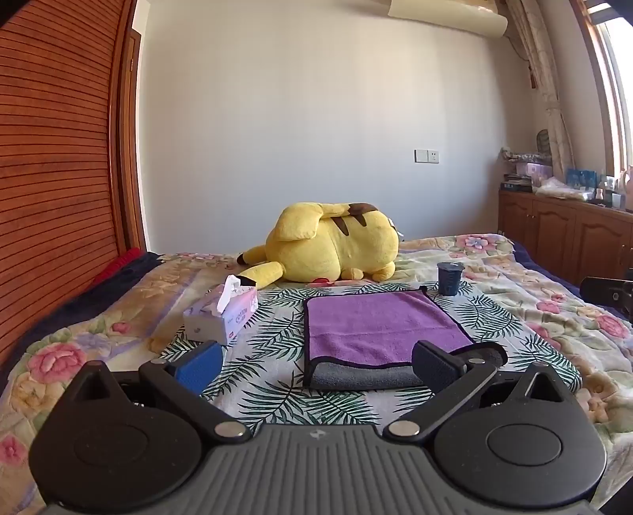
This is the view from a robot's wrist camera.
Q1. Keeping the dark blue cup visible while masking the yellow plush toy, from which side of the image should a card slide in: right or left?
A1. left

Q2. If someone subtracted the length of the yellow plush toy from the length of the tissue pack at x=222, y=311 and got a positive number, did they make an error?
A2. yes

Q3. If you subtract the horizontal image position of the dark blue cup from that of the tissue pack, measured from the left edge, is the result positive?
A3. no

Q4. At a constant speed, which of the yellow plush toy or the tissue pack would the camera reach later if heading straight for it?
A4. the yellow plush toy

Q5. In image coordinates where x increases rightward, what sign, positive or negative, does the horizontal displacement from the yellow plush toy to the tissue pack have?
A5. negative

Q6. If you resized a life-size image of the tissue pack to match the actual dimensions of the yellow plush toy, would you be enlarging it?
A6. yes

